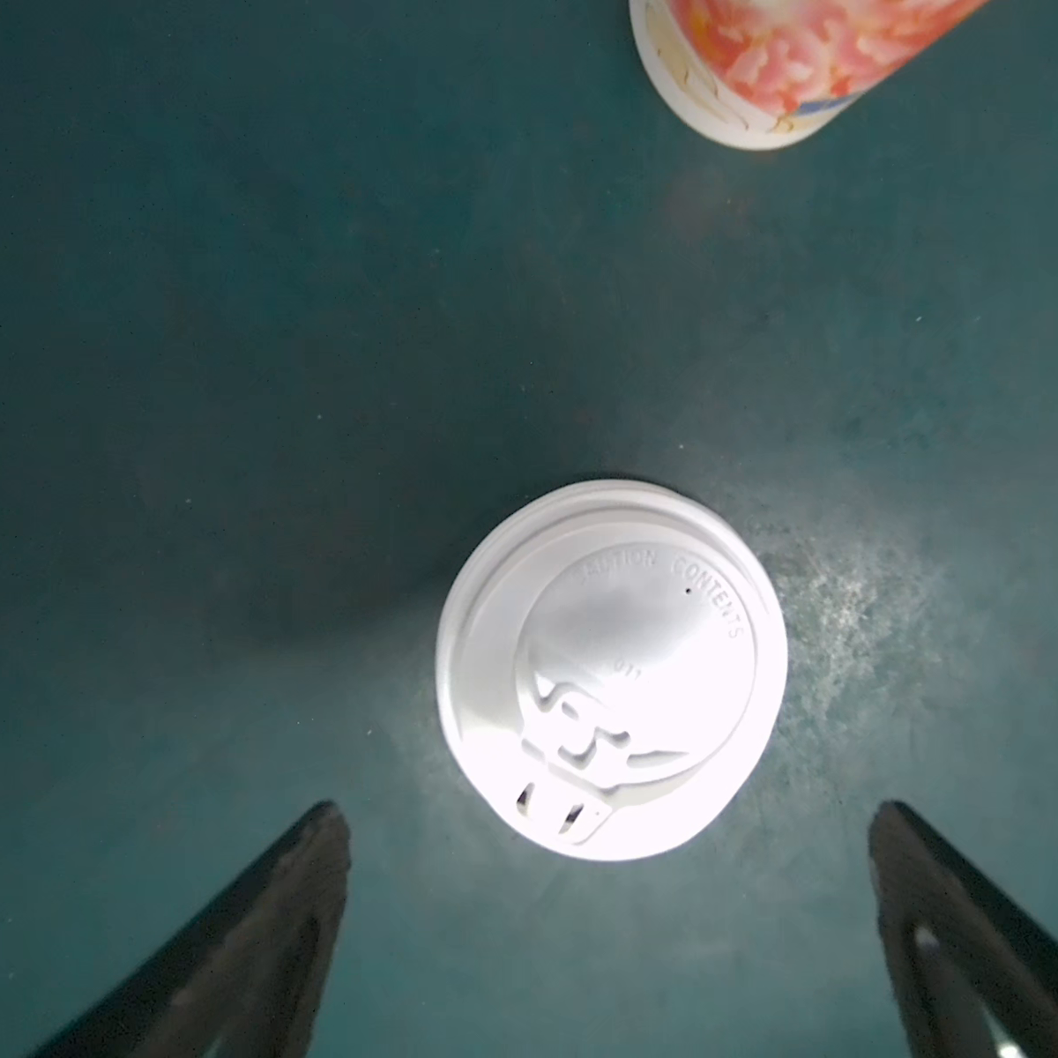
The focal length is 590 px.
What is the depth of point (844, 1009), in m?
0.18
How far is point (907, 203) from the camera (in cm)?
15.0
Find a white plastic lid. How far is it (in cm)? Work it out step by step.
Pixel: (612, 629)
Opposite edges: (498, 814), (719, 519)
Apparent size = √((719 - 498)² + (814 - 519)²) = 369 px
Actual size ≈ 8.6 cm
Distance = focal length · actual size / apparent size = 590 · 8.6 / 369 = 13.8 cm
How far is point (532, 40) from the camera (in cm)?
13.4
